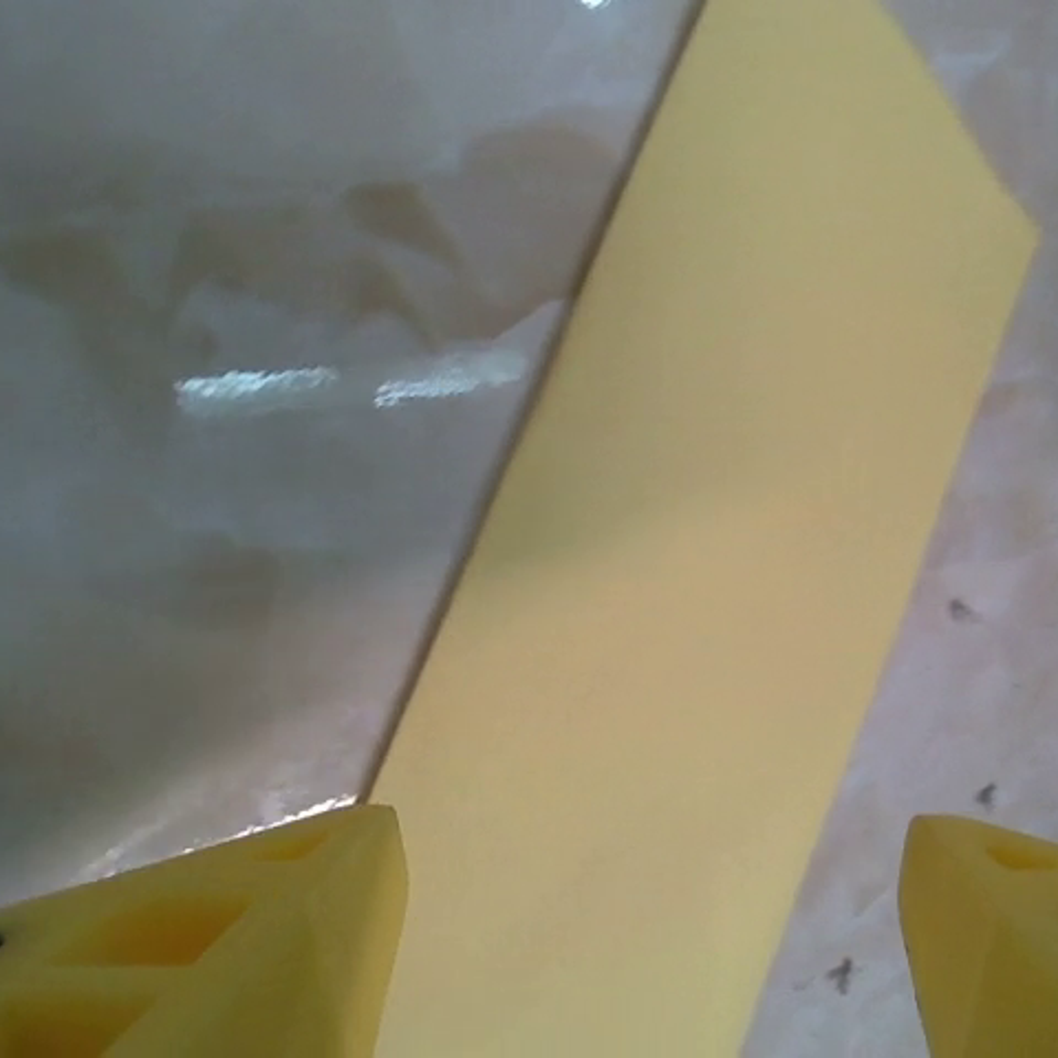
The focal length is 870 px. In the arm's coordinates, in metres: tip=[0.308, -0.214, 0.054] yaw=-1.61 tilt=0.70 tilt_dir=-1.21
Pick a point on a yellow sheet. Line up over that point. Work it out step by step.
Yellow sheet: at (620, 750)
Where the gripper would land: (474, 722)
Offset right in the image ≈ 0.026 m
Offset up in the image ≈ -0.012 m
Image right, in the arm's axes = (cos(yaw), sin(yaw)) = (cos(-1.61), sin(-1.61)) = (-0.039, -0.999)
Image up, in the arm's axes = (-sin(yaw), cos(yaw)) = (0.999, -0.039)
Move = offset right × image right + offset up × image up = 0.026 × (-0.039, -0.999) + (-0.012) × (0.999, -0.039) = (-0.013, -0.026) m
Target = tip + move = (0.308, -0.214) + (-0.013, -0.026) = (0.295, -0.240) m
Distance to move = √((-0.013)² + (-0.026)²) = 0.029 m
Already lined up (within 0.02 m)? 0.029 ≥ 0.02, so no
